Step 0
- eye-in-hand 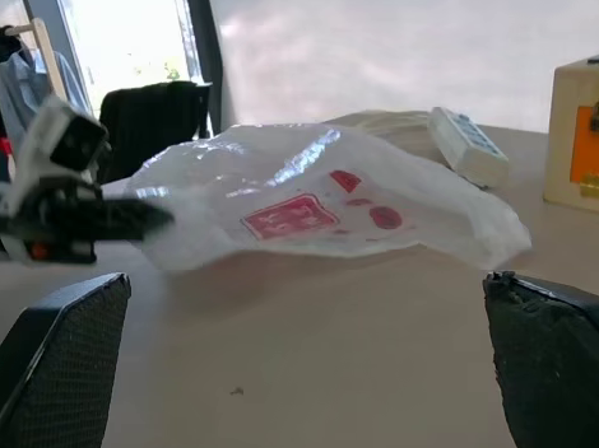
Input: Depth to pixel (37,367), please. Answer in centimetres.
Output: 6.1 cm
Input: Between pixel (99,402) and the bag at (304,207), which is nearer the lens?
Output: pixel (99,402)
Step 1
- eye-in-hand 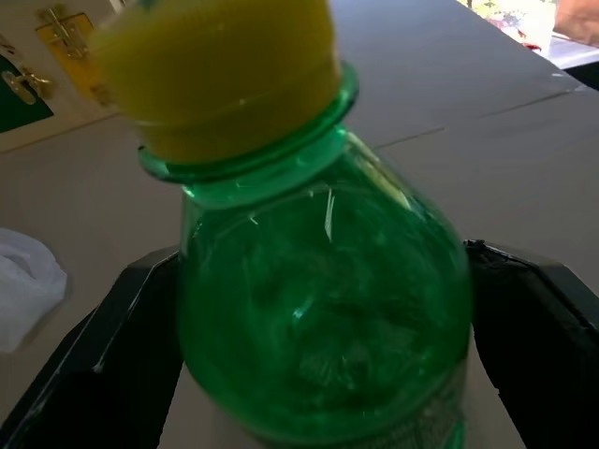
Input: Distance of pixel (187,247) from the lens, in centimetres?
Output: 7.8 cm
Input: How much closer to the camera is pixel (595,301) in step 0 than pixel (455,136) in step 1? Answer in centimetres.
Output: 15.7 cm
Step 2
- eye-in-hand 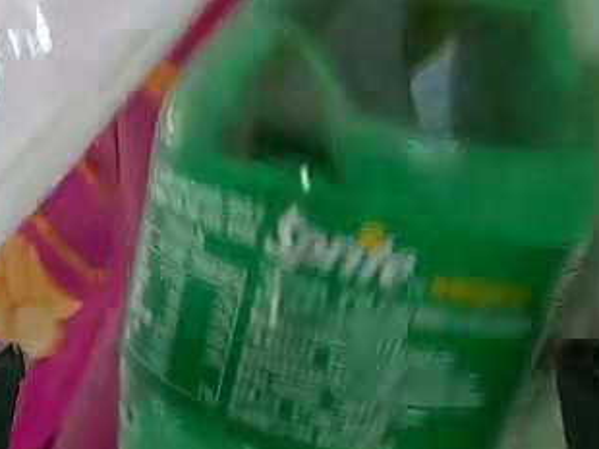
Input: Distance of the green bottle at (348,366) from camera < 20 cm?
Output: yes
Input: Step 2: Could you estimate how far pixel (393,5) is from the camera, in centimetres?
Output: 9.1 cm
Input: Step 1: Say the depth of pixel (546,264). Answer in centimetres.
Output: 7.1 cm
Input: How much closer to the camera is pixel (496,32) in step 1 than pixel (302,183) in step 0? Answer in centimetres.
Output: 12.4 cm
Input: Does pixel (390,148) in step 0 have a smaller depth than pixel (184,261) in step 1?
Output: no
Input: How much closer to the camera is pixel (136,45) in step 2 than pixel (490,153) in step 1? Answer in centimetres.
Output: 6.3 cm
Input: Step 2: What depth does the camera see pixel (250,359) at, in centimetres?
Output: 8.7 cm
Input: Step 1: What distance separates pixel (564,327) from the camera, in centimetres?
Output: 6.0 cm
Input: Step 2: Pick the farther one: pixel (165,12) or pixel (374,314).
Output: pixel (165,12)
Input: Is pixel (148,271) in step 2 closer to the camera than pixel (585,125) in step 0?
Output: yes
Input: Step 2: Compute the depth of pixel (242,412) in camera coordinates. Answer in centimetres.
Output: 8.9 cm
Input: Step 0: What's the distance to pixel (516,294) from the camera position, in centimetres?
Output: 9.0 cm
